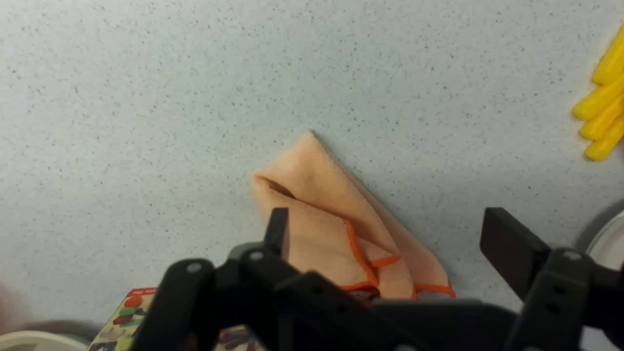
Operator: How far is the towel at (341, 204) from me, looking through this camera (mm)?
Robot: about 292 millimetres
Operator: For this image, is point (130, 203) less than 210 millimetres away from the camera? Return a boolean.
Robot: false
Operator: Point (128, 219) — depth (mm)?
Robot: about 332 millimetres
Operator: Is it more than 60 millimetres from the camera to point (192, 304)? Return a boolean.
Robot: true
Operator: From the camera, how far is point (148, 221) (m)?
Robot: about 0.332 metres
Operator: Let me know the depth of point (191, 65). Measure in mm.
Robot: about 287 millimetres
